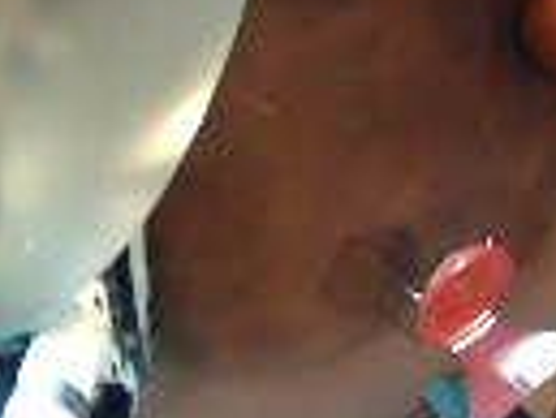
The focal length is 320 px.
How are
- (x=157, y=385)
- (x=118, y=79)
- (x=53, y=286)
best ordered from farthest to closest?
(x=157, y=385), (x=53, y=286), (x=118, y=79)

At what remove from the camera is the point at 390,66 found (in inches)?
41.83

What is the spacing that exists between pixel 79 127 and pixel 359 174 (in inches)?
41.32

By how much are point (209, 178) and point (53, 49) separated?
0.84 meters

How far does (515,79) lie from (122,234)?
1662 millimetres

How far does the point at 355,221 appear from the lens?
4.177ft

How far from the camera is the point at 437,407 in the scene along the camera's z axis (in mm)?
1799

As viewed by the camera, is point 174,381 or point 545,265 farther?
point 545,265

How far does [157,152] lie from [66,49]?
0.13 m

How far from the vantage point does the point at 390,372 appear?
1724mm

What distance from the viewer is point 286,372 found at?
1505mm

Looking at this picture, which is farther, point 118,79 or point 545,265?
point 545,265

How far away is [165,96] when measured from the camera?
0.28 m

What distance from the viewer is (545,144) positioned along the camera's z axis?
1.40 metres

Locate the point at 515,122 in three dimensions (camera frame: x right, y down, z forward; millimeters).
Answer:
(1154, -427, 1289)

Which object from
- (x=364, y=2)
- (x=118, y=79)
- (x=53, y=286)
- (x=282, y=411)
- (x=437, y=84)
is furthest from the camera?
(x=282, y=411)

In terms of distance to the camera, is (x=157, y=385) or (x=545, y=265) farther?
(x=545, y=265)

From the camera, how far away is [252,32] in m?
0.93

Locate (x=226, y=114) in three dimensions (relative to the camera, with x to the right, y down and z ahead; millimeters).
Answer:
(-171, -300, 1016)

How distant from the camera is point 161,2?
0.25m

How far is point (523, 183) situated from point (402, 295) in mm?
934

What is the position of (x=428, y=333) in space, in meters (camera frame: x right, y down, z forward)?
(0.520, 0.452, 1.023)

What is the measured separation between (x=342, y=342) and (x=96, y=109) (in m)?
1.53
